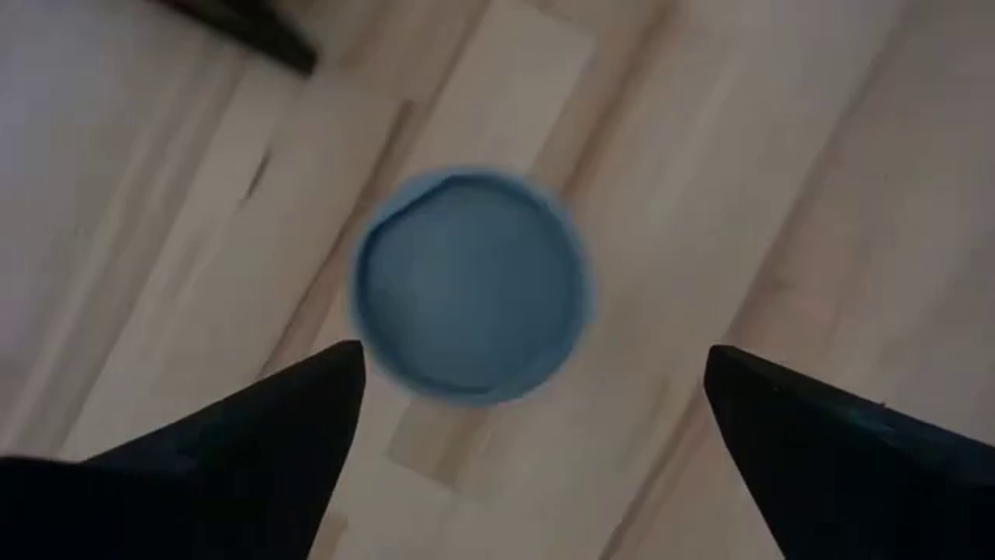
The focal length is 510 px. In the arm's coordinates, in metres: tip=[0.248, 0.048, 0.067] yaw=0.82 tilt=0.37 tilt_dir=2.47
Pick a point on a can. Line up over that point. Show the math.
Can: pixel (471, 283)
Going straight down, the gripper lands at: (542, 358)
Offset right in the image ≈ -0.018 m
Offset up in the image ≈ 0.020 m
Image right, in the arm's axes = (cos(yaw), sin(yaw)) = (cos(0.82), sin(0.82)) = (0.682, 0.731)
Image up, in the arm's axes = (-sin(yaw), cos(yaw)) = (-0.731, 0.682)
Move = offset right * image right + offset up * image up = -0.018 * (0.682, 0.731) + 0.020 * (-0.731, 0.682) = (-0.027, 0.000) m
Target = tip + move = (0.248, 0.048) + (-0.027, 0.000) = (0.221, 0.048) m
Length of the move = sqrt((-0.027)^2 + 0.000^2) = 0.027 m
Lined up before the move (within 0.02 m)? 0.027 >= 0.02, so no
